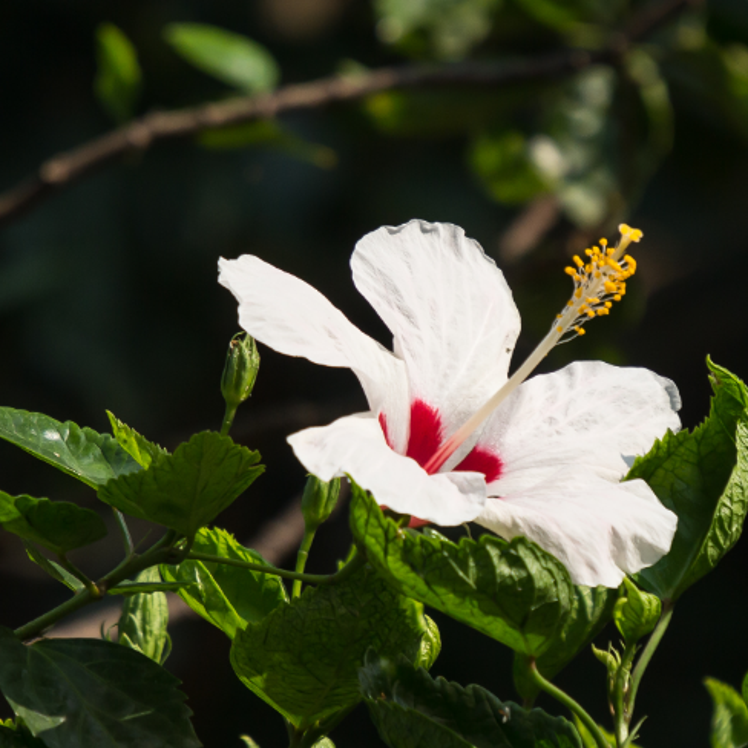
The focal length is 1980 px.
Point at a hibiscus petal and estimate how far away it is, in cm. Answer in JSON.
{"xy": [440, 313], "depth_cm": 41.6}
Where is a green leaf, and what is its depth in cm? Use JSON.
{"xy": [482, 583], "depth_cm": 34.9}
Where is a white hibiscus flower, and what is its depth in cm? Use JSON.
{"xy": [472, 396], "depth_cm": 41.7}
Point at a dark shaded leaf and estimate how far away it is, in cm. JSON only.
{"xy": [109, 728], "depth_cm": 35.7}
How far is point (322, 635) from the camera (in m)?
0.358
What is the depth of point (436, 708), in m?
0.359
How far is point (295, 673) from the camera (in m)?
0.361
